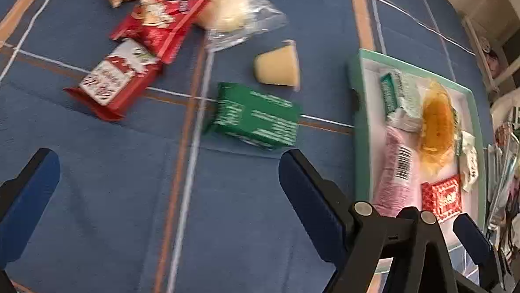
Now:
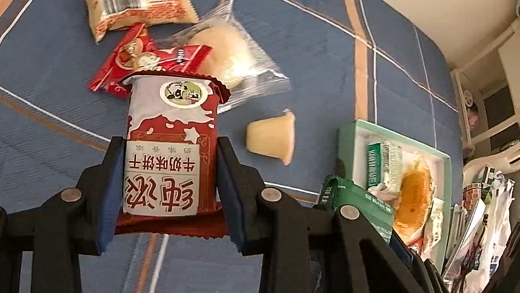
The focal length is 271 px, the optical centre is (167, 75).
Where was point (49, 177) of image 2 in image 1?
[79, 120]
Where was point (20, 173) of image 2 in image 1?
[54, 121]
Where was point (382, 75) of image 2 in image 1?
[385, 18]
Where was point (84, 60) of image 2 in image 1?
[106, 25]
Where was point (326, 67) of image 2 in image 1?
[325, 12]
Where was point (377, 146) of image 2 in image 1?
[388, 76]
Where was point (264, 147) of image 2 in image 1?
[273, 76]
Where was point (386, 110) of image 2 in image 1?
[395, 49]
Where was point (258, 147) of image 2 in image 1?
[268, 77]
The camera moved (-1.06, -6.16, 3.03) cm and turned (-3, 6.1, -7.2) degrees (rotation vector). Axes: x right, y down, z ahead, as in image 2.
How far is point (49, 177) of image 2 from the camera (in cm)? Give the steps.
Match in image 1: (79, 120)
Lens distortion: too large to triangulate
Depth ≈ 18.3 cm
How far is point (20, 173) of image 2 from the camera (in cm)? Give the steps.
Match in image 1: (54, 121)
Lens distortion: too large to triangulate
Depth ≈ 17.9 cm
